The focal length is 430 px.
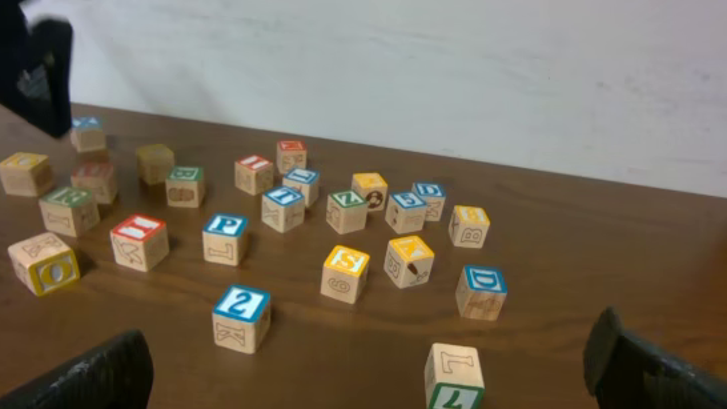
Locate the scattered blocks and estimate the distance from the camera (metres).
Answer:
(290, 188), 0.421 metres

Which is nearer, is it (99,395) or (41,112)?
(99,395)

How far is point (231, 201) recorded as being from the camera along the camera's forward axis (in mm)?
448

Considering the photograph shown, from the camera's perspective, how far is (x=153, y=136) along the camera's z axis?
55.4 cm

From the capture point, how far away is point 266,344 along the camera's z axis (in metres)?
0.298

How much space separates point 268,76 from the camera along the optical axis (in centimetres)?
58.3

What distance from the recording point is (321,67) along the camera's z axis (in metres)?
0.574

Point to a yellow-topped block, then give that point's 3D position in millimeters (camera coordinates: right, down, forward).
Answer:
[345, 269], at (-14, 50, 332)

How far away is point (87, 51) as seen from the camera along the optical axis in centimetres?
57.7

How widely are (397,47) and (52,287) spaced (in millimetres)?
449

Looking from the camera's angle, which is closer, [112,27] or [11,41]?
[11,41]

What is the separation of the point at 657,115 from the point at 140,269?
25.64 inches

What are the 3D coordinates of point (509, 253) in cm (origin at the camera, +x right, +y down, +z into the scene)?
(14.8, 5.0, 43.8)

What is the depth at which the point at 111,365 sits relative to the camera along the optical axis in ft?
0.260

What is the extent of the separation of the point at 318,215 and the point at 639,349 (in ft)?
1.255

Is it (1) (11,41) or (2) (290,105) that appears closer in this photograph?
(1) (11,41)

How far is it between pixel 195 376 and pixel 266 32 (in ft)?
1.430

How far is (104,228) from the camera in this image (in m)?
0.381

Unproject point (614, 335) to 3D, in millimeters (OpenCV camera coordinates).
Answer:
(51, 27, 87)
